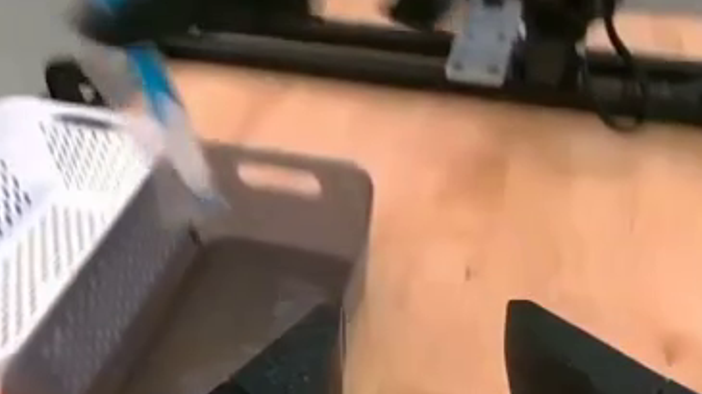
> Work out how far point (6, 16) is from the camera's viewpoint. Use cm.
240.0 cm
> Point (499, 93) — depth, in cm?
53.0 cm
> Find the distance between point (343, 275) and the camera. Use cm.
41.3 cm
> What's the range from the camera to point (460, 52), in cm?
55.0 cm
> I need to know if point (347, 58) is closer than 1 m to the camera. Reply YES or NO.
YES
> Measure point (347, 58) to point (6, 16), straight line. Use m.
2.315 m
